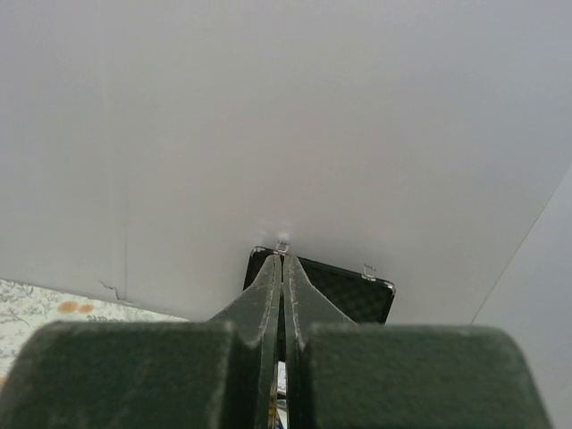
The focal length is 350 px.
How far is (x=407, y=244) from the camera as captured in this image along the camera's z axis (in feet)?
2.32

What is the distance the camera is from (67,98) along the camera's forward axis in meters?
0.63

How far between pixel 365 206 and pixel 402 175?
8.8 cm

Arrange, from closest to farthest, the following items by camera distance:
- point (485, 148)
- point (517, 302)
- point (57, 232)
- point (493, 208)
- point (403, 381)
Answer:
1. point (403, 381)
2. point (485, 148)
3. point (493, 208)
4. point (517, 302)
5. point (57, 232)

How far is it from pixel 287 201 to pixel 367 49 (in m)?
0.30

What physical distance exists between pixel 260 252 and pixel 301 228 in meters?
0.10

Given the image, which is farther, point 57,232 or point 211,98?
point 57,232

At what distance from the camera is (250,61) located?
1.888 ft

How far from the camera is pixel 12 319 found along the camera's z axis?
74.2 cm

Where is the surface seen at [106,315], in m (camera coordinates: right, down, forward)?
(-0.410, 0.221, 0.795)

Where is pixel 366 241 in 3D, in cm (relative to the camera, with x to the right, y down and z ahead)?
(16.3, 4.7, 71.3)

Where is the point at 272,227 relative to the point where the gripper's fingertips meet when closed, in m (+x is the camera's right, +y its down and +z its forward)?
(-0.027, -0.001, 0.568)

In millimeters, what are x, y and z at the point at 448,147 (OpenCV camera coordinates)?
(283, -125, 610)

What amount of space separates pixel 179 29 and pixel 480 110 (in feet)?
1.67

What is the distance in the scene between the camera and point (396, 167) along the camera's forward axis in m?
0.64

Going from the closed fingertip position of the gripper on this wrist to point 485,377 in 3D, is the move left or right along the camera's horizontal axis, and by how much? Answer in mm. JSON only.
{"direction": "right", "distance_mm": 19}

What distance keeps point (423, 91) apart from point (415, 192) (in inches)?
7.10

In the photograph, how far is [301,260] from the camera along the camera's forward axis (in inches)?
28.29

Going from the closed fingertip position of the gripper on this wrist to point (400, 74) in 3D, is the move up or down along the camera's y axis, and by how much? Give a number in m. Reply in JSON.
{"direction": "up", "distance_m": 0.252}

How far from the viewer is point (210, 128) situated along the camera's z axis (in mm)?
633

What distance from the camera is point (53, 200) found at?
0.73 m

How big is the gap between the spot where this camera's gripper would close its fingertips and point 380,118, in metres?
0.51

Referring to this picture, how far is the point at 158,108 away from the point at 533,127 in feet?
2.11

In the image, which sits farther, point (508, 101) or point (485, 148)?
point (485, 148)

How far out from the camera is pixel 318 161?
644 mm

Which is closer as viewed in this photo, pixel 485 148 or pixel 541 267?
pixel 485 148

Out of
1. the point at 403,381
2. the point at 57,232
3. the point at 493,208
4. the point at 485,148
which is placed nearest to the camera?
the point at 403,381
